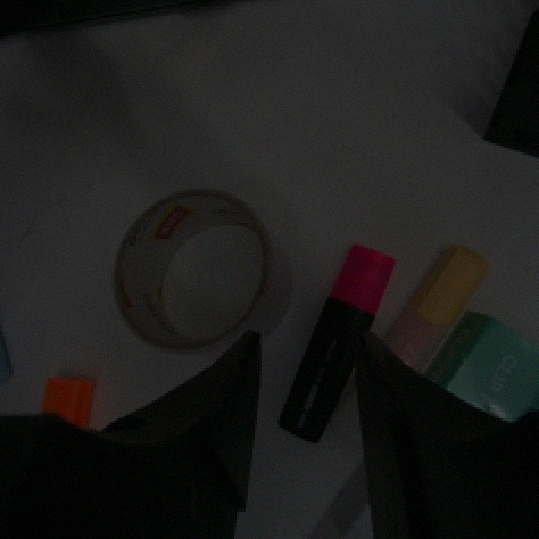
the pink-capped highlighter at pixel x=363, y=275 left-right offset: 1.2 inches right
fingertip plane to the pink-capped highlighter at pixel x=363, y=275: 2.8 inches
